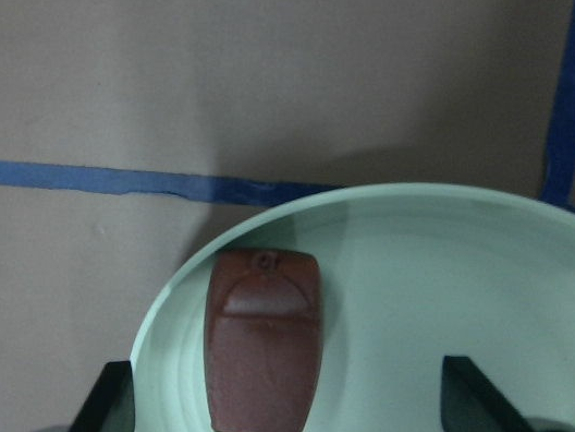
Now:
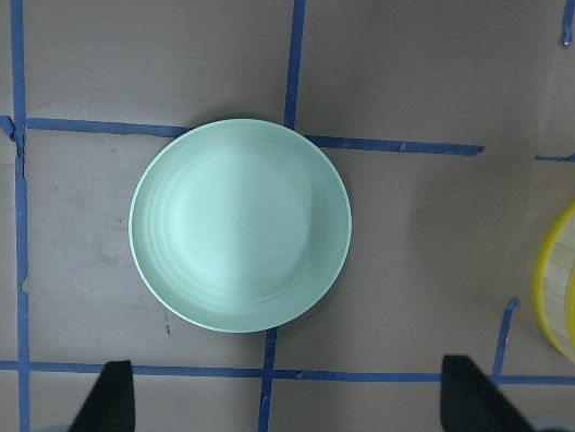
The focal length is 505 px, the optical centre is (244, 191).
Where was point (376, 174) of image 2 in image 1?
out of view
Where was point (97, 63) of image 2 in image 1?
[36, 27]
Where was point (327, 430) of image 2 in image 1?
out of view
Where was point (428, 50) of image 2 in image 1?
out of view
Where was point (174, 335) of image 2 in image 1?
out of view
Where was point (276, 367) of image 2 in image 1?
out of view
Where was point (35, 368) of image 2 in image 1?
out of view
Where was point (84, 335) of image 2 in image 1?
out of view
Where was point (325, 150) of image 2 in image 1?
out of view
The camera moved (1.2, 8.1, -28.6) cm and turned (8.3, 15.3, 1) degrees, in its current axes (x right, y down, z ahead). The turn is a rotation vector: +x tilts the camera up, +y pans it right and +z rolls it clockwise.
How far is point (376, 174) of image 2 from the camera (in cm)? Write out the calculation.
Match in image 1: out of view, so can't triangulate
Depth ≈ 47.5 cm
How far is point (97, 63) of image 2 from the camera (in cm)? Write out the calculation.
Match in image 1: (36, 27)
Lens distortion: small
Without the rotation = (36, 27) rotated by (-8.3, -15.3, -1) degrees = (-136, 91)
Disparity in x = -136 - 97 = -233 px
Pixels from centre = -136 - 244 = -380 px
Depth = (focal length · move right - pixels from centre · move ahead) / disparity = (505 · 1.2 - (-380) · (-28.6)) / (-233) = (606 - 10868) / (-233) = -10262 / (-233) = 44.0 cm
